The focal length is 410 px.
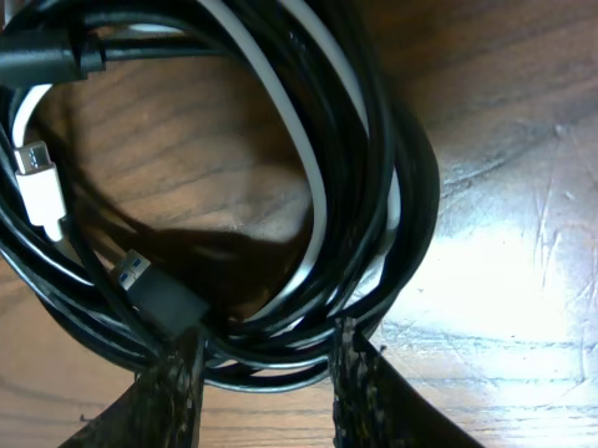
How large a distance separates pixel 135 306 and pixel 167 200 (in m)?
0.035

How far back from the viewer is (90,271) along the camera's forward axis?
11.7cm

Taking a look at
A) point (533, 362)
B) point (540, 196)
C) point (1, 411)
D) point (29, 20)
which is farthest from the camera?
point (1, 411)

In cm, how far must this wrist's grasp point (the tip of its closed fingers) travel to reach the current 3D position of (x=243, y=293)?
4.7

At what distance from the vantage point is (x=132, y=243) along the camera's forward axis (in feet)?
0.459

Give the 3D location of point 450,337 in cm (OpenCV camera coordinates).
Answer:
(4.7, 3.5, 13.0)

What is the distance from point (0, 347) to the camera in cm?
18.8

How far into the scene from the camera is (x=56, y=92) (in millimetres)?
119

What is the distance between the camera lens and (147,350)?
12.7cm

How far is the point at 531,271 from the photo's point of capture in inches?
4.54

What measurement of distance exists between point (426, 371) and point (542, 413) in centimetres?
3.7

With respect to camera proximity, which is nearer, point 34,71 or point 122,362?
point 34,71

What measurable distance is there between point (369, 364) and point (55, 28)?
0.093m

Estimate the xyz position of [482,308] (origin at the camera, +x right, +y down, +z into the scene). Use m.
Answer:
(0.053, 0.025, 0.123)

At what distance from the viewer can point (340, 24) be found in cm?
8.0

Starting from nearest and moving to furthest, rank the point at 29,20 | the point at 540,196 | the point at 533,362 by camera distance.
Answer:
1. the point at 29,20
2. the point at 540,196
3. the point at 533,362

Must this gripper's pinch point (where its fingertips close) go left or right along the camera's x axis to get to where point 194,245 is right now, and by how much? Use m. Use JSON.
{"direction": "left", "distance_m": 0.026}

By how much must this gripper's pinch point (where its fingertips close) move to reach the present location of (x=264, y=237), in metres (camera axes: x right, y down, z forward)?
(-0.002, -0.030, 0.033)

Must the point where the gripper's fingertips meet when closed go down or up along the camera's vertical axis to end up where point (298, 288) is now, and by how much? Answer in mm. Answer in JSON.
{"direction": "up", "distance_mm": 17}

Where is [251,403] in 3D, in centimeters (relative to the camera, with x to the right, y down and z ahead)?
(-2.0, 7.4, 16.6)

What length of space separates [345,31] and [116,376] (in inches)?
6.80

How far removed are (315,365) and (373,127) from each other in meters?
0.072

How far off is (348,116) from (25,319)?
17.4cm

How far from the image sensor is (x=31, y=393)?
20.1 cm

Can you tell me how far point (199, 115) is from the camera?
0.113m

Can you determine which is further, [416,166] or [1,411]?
[1,411]

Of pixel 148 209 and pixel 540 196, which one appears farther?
pixel 148 209
